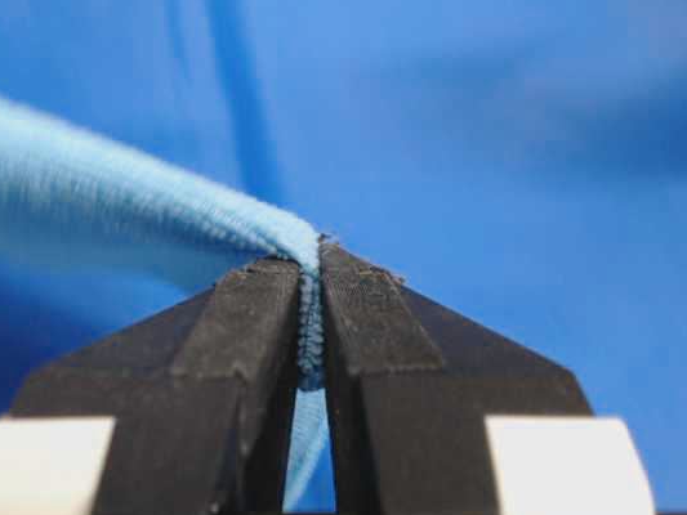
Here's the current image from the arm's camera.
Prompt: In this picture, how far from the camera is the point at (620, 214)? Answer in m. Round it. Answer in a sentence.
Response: The camera sees the point at (620, 214) at a depth of 0.36 m.

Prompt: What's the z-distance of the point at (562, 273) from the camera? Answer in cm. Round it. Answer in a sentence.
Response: From where the picture was taken, the point at (562, 273) is about 35 cm away.

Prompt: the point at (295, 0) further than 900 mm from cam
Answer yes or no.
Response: No.

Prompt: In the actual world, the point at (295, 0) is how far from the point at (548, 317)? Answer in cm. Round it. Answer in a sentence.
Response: The real-world distance between the point at (295, 0) and the point at (548, 317) is approximately 18 cm.

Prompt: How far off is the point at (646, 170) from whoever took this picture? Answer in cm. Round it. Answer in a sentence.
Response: The depth of the point at (646, 170) is 37 cm.

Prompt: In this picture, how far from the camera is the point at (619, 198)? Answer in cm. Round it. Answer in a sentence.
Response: From where the picture was taken, the point at (619, 198) is about 37 cm away.

